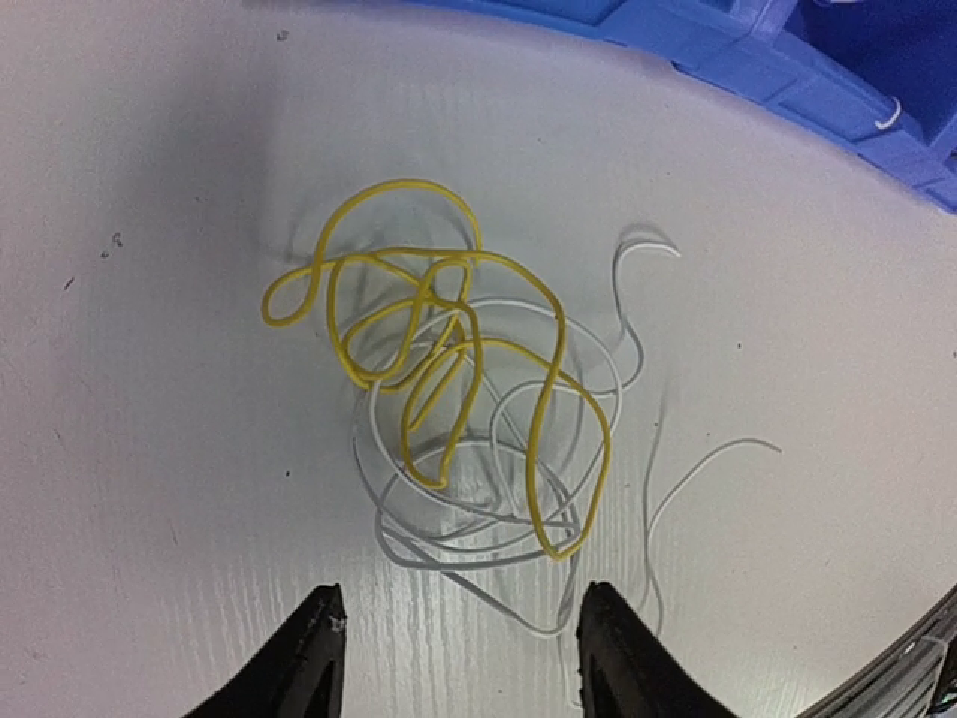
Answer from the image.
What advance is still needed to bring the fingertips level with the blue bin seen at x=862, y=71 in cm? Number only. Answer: 17.7
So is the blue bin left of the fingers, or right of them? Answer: right
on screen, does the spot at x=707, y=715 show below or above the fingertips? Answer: below
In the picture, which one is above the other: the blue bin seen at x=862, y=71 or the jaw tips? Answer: the blue bin seen at x=862, y=71
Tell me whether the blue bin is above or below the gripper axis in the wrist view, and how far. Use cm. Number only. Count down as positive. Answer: -14.6
